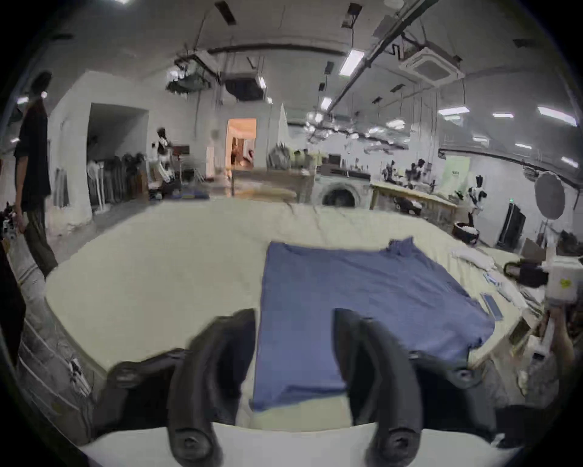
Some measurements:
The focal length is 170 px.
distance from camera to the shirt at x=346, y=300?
I'd say 38.8 cm.
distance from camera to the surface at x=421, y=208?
I'd say 388.4 cm.
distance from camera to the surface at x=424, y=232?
I'd say 91.7 cm.
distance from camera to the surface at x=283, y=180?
I'd say 176.1 cm.
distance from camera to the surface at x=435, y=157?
I'd say 493.7 cm.
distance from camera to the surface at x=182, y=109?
I'd say 408.8 cm.
